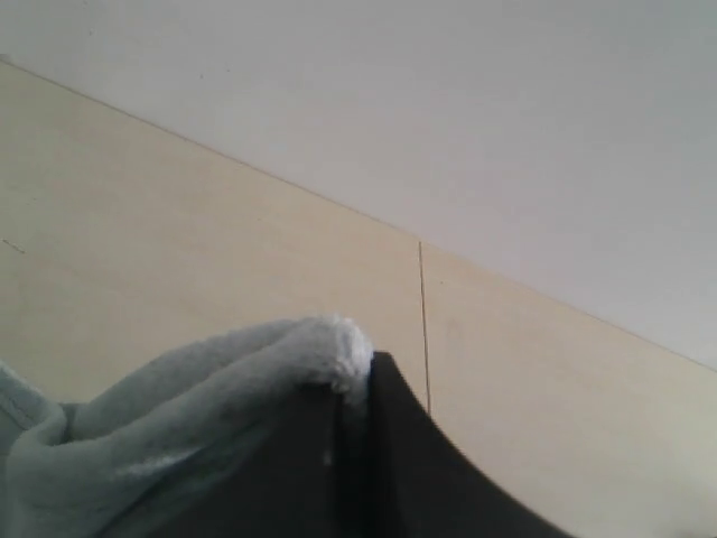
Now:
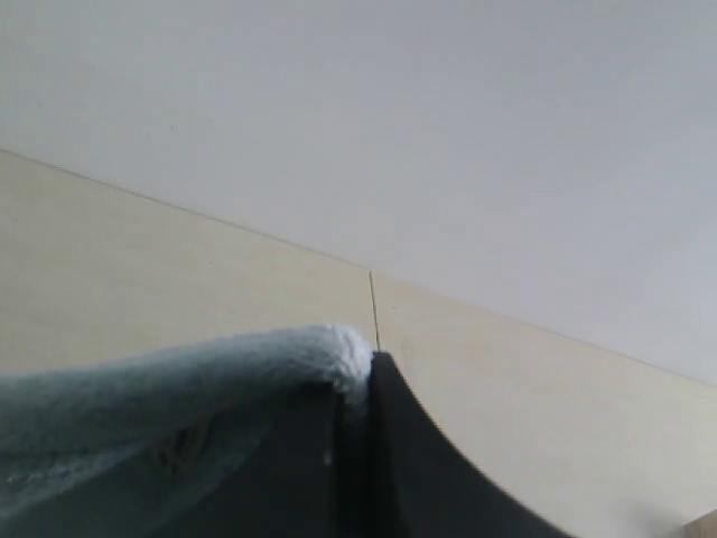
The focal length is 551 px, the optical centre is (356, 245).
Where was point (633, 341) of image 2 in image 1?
[684, 336]
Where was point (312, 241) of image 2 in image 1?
[363, 205]
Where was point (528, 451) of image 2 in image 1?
[567, 447]
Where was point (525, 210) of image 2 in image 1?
[601, 195]
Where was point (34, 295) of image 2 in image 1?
[76, 247]
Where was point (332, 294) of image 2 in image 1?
[379, 264]
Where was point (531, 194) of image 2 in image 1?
[611, 180]
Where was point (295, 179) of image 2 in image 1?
[354, 140]
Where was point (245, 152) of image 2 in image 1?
[305, 107]
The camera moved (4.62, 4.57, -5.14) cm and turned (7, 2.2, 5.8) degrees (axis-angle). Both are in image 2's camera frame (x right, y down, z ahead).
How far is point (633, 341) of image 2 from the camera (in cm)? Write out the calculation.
Same point in image 1: (684, 336)
Lens distortion: small
With the camera's turn undone = (684, 336) rotated by (-7, -2.2, -5.8) degrees = (674, 371)
Parallax in x = 674 - 633 = 41 px
Pixels from centre = 674 - 356 = 318 px
Depth = (focal length * move right - pixels from centre * move ahead) / parallax = (551 * 4.62 - 318 * (-5.14)) / 41 = (2545.62 - (-1634.52)) / 41 = 4180.14 / 41 = 102.0 cm
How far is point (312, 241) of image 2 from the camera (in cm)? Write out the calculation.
Same point in image 1: (363, 205)
Lens distortion: small
With the camera's turn undone = (363, 205) rotated by (-7, -2.2, -5.8) degrees = (341, 273)
Parallax in y = 273 - 241 = 32 px
Pixels from centre = 273 - 245 = 28 px
Depth = (focal length * move down - pixels from centre * move ahead) / parallax = (551 * 4.57 - 28 * (-5.14)) / 32 = (2518.07 - (-143.92)) / 32 = 2661.99 / 32 = 83.2 cm
